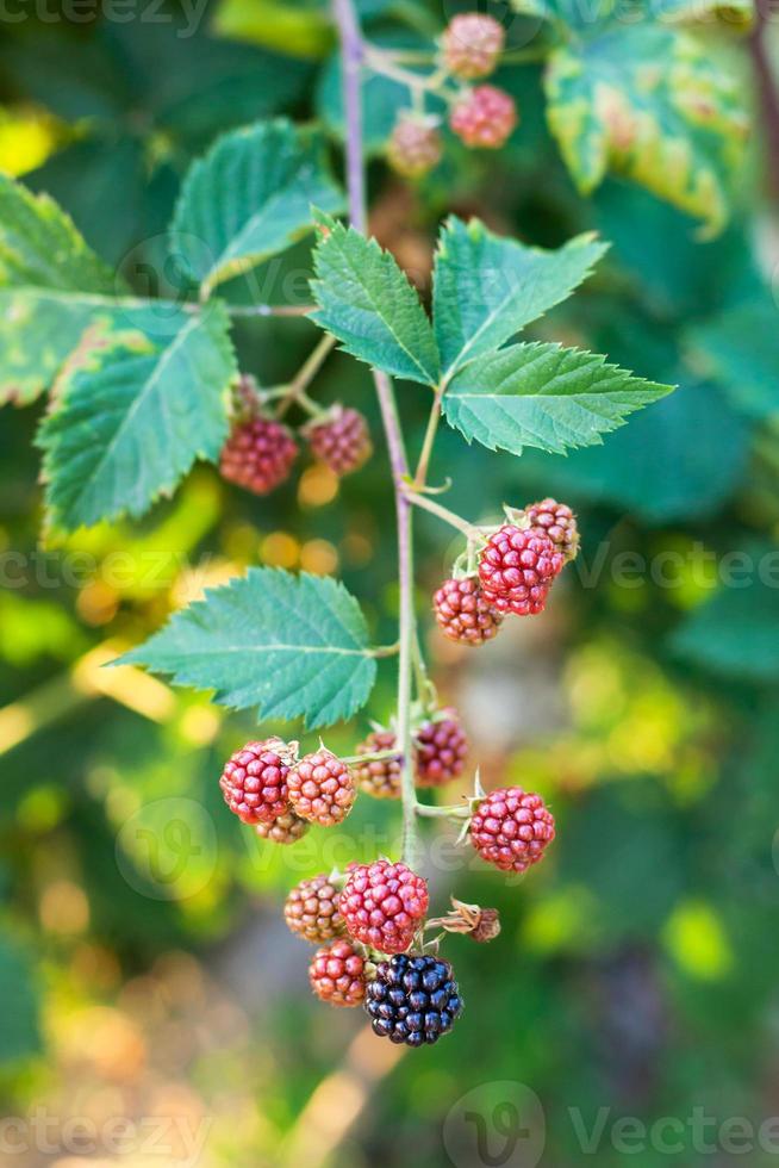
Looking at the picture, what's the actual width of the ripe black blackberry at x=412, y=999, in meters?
Approx. 0.015 m.

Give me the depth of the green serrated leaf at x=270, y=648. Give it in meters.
Approx. 0.284 m.

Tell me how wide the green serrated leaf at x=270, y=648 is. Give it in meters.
Approx. 0.026 m.

